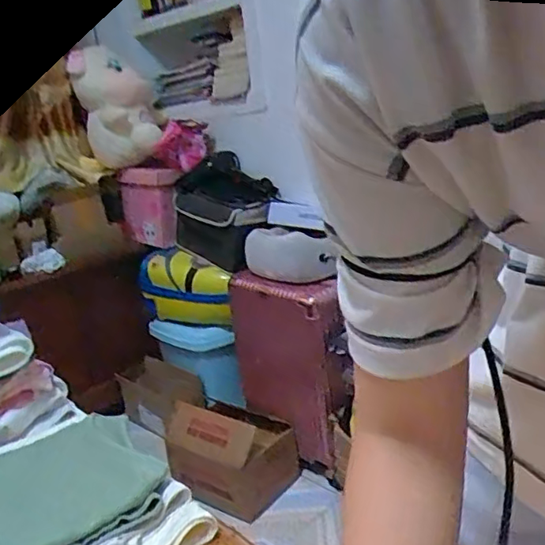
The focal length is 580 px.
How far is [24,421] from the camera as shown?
2.828 feet

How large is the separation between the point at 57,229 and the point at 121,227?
22.2 centimetres

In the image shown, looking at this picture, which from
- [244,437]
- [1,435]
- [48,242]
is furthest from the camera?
[48,242]

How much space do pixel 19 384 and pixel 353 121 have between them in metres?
1.285

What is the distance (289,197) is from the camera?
171.8 cm

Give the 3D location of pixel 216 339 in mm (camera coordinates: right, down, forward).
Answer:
(-172, 206, 1799)

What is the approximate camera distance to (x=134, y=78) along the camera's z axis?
187.8cm

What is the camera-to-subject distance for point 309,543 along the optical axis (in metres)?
1.385

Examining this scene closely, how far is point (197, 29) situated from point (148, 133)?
0.523m

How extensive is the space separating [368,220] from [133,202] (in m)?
0.795

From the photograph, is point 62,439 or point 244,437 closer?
point 62,439

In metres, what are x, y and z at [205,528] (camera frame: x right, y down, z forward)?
(-0.075, 0.290, 0.658)

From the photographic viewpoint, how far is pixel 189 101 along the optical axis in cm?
192.8

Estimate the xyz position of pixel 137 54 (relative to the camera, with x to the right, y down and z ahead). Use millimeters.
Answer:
(-446, -723, 1927)

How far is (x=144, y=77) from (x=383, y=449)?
179.8cm

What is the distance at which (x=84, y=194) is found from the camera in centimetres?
185.8

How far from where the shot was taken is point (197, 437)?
151.7 cm

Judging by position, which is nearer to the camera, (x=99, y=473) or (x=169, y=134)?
(x=99, y=473)

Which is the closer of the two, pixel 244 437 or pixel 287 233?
pixel 244 437

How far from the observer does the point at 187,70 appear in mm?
1984

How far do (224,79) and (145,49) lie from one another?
1.214ft

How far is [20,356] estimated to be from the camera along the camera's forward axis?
85.2 centimetres

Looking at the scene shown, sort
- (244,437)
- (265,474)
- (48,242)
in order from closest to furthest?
(244,437) → (265,474) → (48,242)
